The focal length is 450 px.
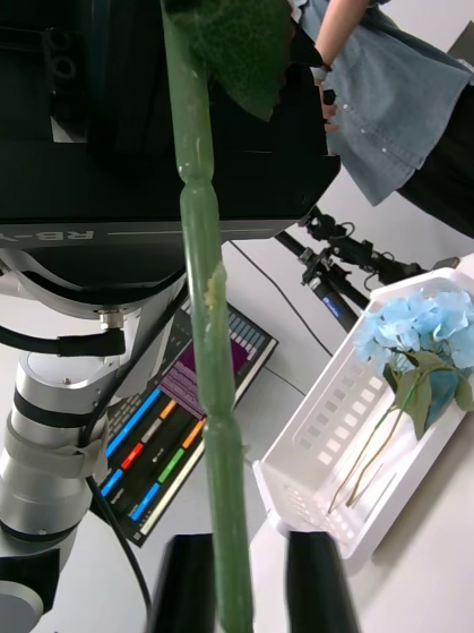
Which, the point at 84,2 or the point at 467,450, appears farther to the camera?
the point at 467,450

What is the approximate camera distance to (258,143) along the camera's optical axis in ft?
0.399

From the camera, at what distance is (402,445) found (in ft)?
1.910

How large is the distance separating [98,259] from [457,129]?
1.401m

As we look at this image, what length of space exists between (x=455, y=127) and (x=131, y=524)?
5.785 ft

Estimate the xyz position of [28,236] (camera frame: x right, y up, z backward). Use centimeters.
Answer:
(-4.8, 1.9, -10.3)

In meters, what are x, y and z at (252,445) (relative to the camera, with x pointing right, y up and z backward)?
(0.082, -0.667, -2.284)

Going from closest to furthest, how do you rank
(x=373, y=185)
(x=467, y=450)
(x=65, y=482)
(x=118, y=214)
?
(x=118, y=214)
(x=65, y=482)
(x=467, y=450)
(x=373, y=185)

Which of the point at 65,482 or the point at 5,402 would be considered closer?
the point at 65,482

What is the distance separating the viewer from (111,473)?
1.796 metres

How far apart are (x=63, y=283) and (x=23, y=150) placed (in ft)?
0.210

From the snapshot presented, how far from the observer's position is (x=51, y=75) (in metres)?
0.101

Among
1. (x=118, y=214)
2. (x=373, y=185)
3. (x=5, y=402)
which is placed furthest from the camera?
(x=5, y=402)

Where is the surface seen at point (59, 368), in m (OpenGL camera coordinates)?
(-0.114, -0.033, -0.285)

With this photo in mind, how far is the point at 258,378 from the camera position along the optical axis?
2320 mm

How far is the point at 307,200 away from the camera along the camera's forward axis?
124 mm

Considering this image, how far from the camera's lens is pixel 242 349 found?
2200 millimetres

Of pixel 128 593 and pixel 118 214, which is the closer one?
pixel 118 214

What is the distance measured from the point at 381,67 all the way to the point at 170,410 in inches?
59.00

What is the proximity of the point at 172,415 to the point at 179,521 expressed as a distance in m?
0.702

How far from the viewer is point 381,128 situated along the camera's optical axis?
1.347m

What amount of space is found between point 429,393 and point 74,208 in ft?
1.608

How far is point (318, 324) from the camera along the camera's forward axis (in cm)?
234.5
